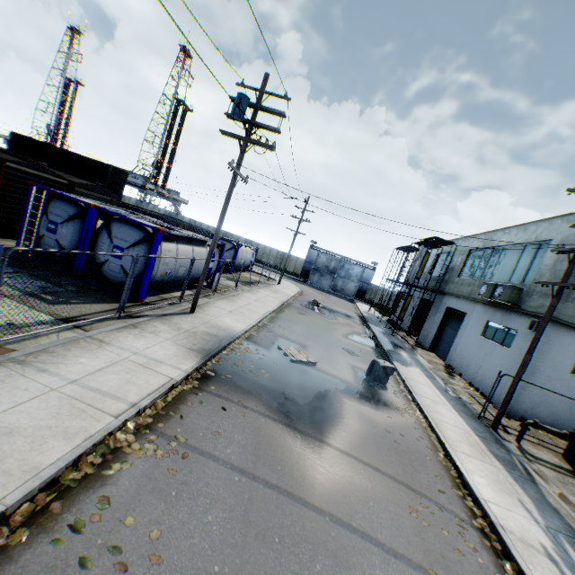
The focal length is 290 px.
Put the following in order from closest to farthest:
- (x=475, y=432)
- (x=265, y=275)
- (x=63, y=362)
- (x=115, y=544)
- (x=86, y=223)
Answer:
(x=115, y=544)
(x=63, y=362)
(x=475, y=432)
(x=86, y=223)
(x=265, y=275)

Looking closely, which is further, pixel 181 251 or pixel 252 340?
pixel 181 251

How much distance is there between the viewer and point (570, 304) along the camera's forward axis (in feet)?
40.8

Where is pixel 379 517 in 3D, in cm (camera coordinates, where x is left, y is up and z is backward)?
(-172, -429, -538)

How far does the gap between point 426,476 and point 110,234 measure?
13154 millimetres

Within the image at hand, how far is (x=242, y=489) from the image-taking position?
4.93m

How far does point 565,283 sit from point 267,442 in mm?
11777

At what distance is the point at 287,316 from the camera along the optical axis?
19.0 meters

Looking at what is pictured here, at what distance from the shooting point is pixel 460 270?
23.1 metres

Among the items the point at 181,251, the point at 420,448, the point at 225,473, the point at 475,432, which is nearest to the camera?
the point at 225,473

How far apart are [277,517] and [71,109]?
321ft

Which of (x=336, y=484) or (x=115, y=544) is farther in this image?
(x=336, y=484)

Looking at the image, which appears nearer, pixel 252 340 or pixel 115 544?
pixel 115 544

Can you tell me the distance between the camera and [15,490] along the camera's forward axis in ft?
11.6

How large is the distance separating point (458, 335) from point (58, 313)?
71.9 ft

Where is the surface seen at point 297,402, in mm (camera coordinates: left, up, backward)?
(-305, -3380, -8484)

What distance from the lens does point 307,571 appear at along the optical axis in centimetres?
400

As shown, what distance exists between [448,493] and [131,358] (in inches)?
328

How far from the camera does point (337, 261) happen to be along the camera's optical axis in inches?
1896

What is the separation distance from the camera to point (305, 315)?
21188mm

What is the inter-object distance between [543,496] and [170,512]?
31.4 feet

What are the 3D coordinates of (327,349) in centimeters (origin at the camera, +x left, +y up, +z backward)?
(-207, -318, -1487)

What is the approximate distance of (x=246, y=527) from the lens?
169 inches
